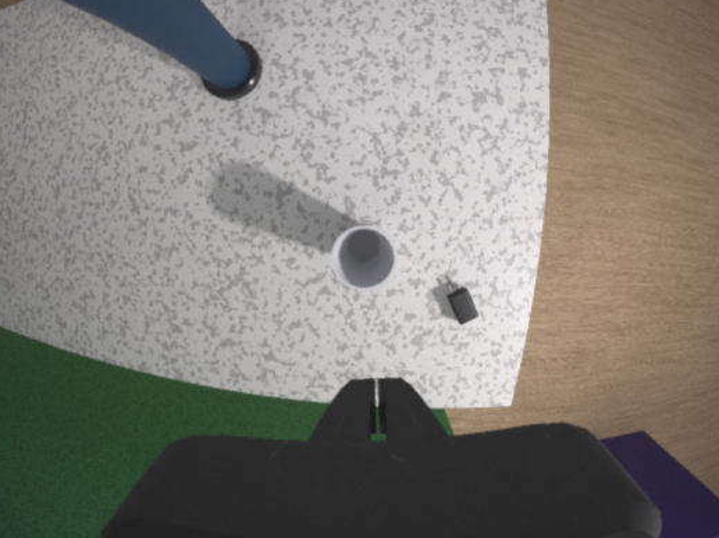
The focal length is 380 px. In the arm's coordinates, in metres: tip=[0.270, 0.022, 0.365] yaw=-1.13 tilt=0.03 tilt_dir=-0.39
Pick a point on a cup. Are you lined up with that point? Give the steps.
Cup: at (363, 257)
Going straight down, the gripper lands at: (365, 244)
Gap right in the image ≈ -0.004 m
Gap up in the image ≈ -0.018 m
Image right, in the arm's axes = (cos(yaw), sin(yaw)) = (cos(-1.13), sin(-1.13)) = (0.427, -0.904)
Image up, in the arm's axes = (-sin(yaw), cos(yaw)) = (0.904, 0.427)
Move = gap right * image right + gap up * image up = -0.004 * (0.427, -0.904) + (-0.018) * (0.904, 0.427) = (-0.018, -0.004) m
Goal = tip + move = (0.270, 0.022) + (-0.018, -0.004) = (0.252, 0.018) m
Distance to move = sqrt((-0.018)^2 + (-0.004)^2) = 0.018 m
Lined up (within 0.02 m)? 0.018 < 0.02, so yes
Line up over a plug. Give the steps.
Plug: at (462, 305)
Going straight down, the gripper lands at: (365, 244)
Gap right in the image ≈ 0.130 m
Gap up in the image ≈ -0.088 m
Image right, in the arm's axes = (cos(yaw), sin(yaw)) = (cos(-1.13), sin(-1.13)) = (0.427, -0.904)
Image up, in the arm's axes = (-sin(yaw), cos(yaw)) = (0.904, 0.427)
Move = gap right * image right + gap up * image up = 0.130 * (0.427, -0.904) + (-0.088) * (0.904, 0.427) = (-0.024, -0.155) m
Goal = tip + move = (0.270, 0.022) + (-0.024, -0.155) = (0.246, -0.133) m
Distance to move = sqrt((-0.024)^2 + (-0.155)^2) = 0.157 m
Lined up to begin with (within 0.02 m)? 0.157 >= 0.02, so no
